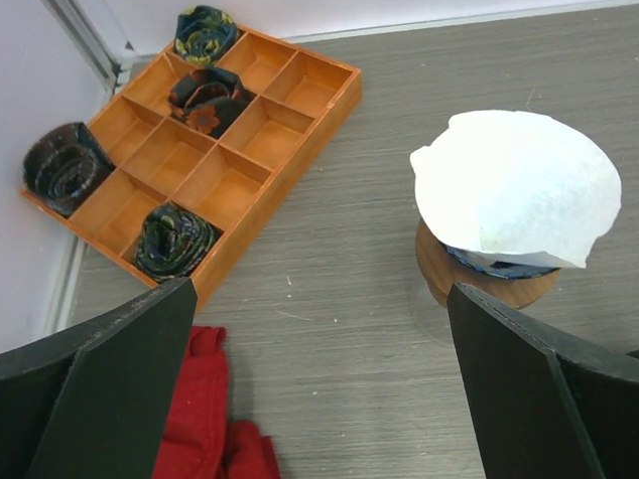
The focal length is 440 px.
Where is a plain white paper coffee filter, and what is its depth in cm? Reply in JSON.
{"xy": [519, 186], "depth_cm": 23.7}
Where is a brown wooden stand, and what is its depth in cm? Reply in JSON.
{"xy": [442, 270], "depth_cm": 30.0}
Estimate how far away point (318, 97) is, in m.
0.573
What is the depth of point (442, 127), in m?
0.535
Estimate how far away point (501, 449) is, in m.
0.105
